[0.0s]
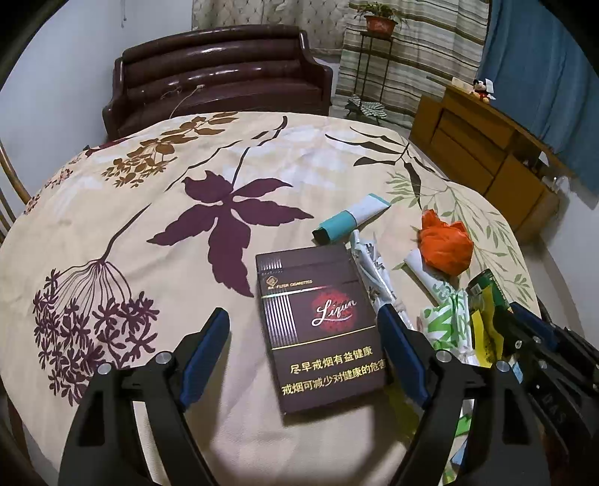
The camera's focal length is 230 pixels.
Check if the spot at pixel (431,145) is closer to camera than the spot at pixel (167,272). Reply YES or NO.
NO
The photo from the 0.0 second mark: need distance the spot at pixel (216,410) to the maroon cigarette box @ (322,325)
approximately 0.073 metres
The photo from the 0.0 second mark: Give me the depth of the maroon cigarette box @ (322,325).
approximately 0.107 metres
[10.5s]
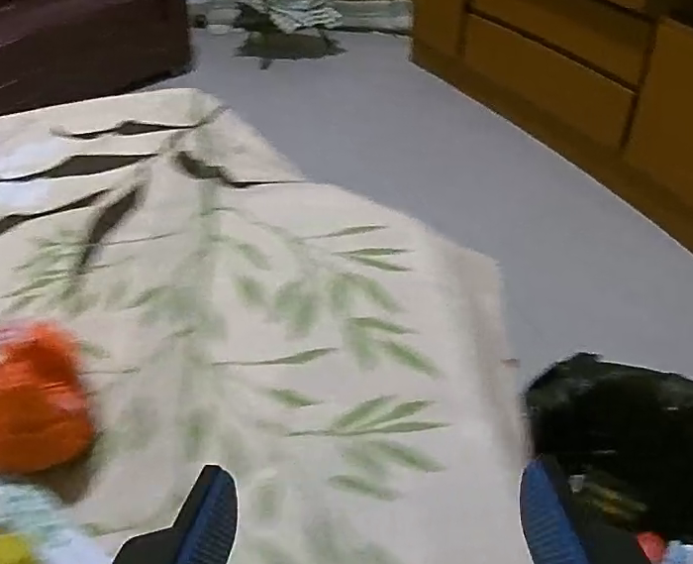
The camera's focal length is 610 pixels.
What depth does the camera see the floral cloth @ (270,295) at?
approximately 0.241 metres
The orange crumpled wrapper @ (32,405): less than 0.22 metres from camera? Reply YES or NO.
YES
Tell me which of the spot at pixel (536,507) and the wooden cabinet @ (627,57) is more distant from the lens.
the wooden cabinet @ (627,57)
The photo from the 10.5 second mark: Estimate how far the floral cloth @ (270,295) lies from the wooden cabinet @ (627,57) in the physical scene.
approximately 1.347 metres
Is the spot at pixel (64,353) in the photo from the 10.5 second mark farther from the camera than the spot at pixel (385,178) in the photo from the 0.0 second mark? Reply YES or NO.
NO
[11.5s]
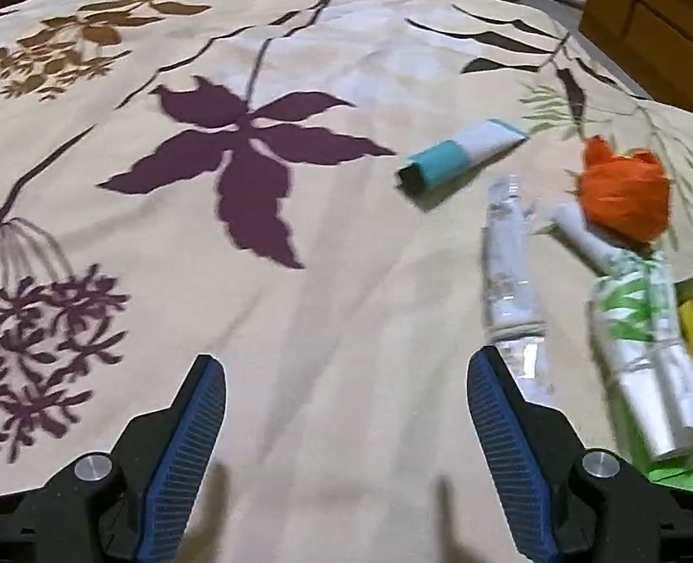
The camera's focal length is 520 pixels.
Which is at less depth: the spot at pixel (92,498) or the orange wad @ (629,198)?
the spot at pixel (92,498)
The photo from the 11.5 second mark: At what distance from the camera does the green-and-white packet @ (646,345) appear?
approximately 0.151 metres
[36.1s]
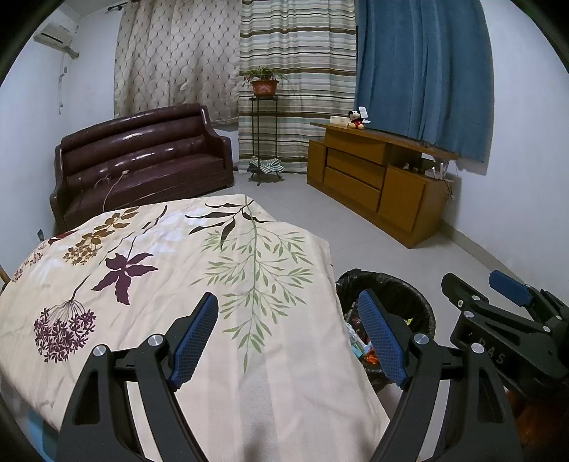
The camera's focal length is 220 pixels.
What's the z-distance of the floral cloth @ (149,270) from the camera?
approximately 0.297 metres
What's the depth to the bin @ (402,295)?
approximately 0.429 metres
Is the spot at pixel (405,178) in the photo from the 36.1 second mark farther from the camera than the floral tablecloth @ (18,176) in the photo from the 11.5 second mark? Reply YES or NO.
YES
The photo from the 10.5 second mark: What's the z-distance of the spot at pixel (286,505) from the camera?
approximately 0.170 metres
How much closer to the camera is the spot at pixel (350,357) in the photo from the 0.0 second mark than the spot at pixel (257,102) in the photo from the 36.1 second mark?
1.839 metres
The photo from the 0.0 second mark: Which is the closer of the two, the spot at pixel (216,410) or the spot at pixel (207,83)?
the spot at pixel (216,410)
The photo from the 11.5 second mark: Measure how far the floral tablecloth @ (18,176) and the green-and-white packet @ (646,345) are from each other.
approximately 0.271 metres
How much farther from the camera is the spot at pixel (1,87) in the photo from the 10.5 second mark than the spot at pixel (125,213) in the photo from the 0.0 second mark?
1.388 metres
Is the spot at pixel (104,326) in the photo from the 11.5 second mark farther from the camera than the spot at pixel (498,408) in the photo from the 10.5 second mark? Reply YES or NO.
NO
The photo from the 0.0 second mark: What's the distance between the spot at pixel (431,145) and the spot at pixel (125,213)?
approximately 2.007 metres
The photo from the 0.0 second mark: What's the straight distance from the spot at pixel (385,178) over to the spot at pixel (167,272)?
approximately 0.224 metres
